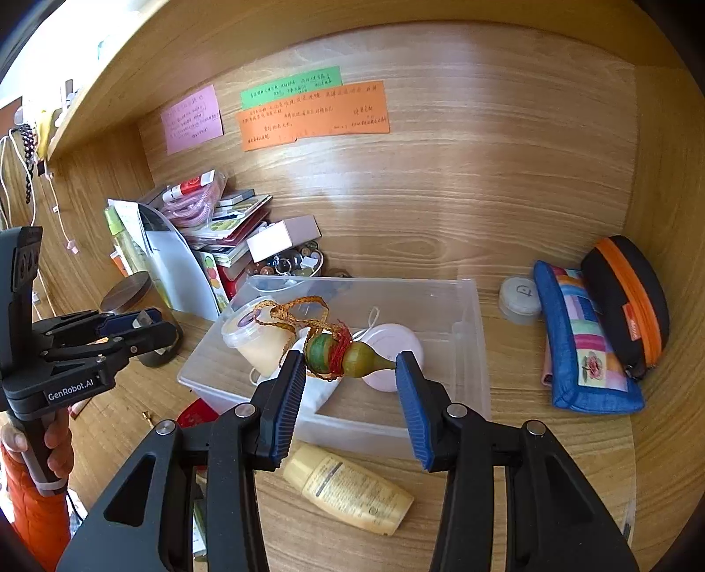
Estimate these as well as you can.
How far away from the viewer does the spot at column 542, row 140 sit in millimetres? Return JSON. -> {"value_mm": 204}
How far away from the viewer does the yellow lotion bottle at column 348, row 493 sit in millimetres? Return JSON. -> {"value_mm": 159}
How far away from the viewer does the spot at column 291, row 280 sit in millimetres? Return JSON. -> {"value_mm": 303}
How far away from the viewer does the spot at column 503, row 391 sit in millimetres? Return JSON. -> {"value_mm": 228}
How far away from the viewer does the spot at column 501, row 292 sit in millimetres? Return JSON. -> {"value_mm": 309}
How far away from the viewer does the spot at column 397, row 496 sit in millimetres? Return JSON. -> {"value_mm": 154}
